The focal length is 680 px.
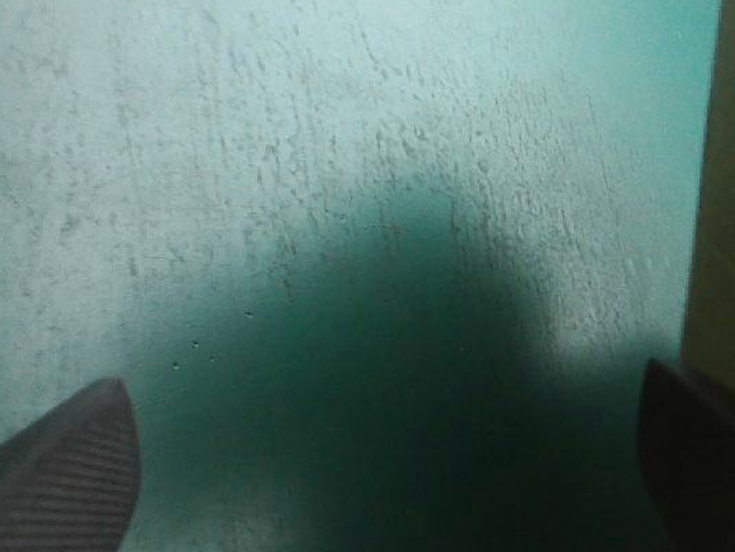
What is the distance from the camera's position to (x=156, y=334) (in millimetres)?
300

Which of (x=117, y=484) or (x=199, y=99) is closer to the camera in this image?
(x=117, y=484)

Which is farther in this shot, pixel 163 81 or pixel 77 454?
pixel 163 81

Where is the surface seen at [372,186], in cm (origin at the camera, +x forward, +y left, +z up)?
(36.6, -0.3, 4.9)

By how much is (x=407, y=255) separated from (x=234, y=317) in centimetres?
9.9

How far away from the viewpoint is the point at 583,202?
40.1 cm

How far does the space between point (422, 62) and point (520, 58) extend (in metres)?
0.07

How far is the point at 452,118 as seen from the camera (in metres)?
0.40

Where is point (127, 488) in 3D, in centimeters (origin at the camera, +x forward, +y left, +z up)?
(12.3, 4.2, -3.7)

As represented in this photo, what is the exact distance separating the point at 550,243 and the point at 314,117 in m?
0.15

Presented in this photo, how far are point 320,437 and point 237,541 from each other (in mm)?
55

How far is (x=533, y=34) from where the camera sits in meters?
0.42

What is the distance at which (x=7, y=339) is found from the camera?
0.27m

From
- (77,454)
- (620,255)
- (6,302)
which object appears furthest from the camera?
(620,255)

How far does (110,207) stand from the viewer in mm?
302

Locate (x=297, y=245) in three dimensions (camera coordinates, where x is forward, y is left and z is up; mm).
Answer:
(339, 35, 15)

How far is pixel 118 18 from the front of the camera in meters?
0.32

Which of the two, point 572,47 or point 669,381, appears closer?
point 669,381

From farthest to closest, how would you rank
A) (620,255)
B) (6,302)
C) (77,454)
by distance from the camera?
1. (620,255)
2. (6,302)
3. (77,454)

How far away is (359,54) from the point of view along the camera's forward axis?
1.268 ft

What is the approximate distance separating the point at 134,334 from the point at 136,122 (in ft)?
0.33

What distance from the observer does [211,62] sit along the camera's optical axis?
34.0 cm

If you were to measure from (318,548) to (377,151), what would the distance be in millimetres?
203
